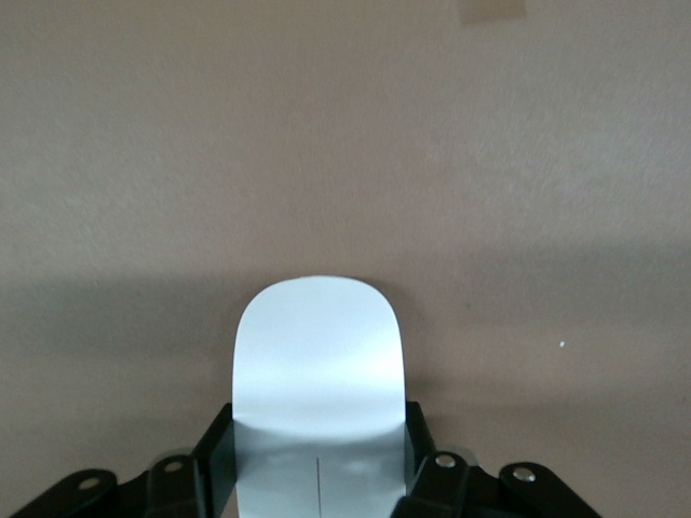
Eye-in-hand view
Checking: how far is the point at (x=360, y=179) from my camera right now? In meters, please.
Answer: 0.146 meters
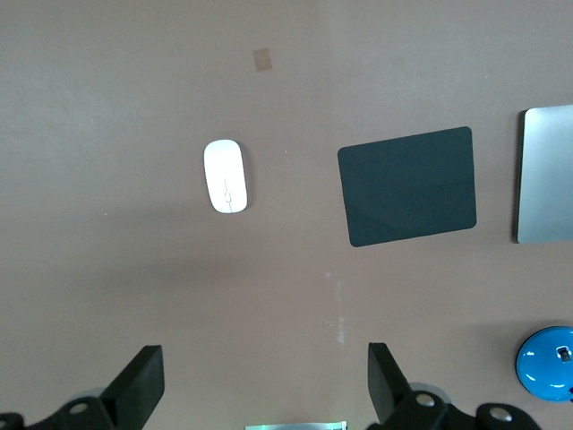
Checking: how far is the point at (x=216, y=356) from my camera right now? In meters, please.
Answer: 0.617 meters
